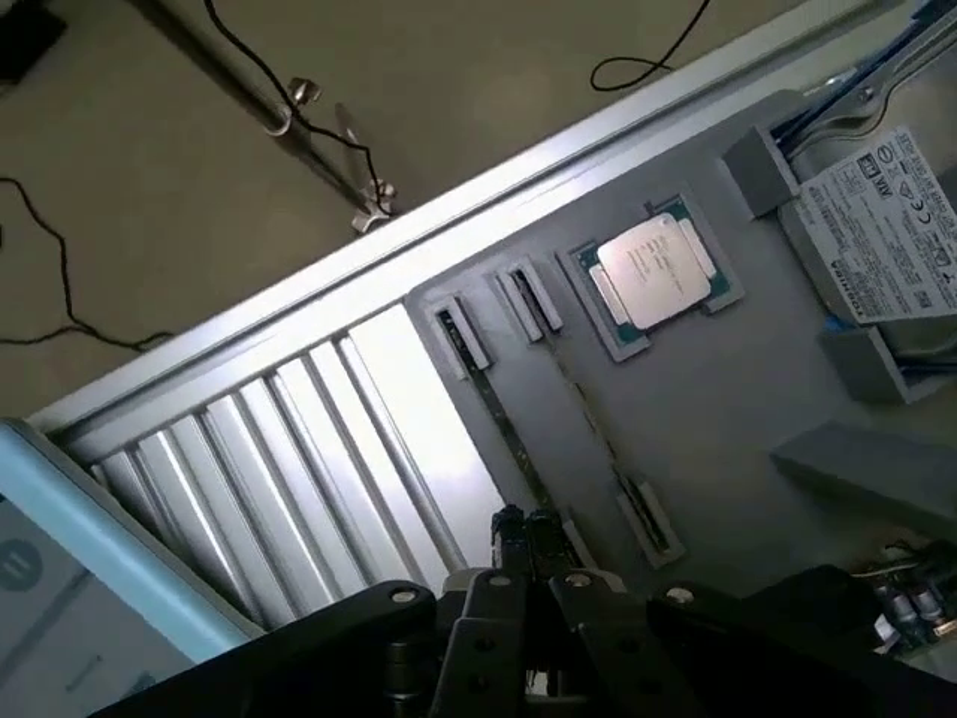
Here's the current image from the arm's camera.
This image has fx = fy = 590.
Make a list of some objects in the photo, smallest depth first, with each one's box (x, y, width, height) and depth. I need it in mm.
silver hard drive: [779, 13, 178, 347], 206 mm
gray plastic tray: [407, 93, 471, 499], 268 mm
ribbed metal panel: [93, 311, 408, 317], 289 mm
metal rod: [127, 0, 239, 211], 325 mm

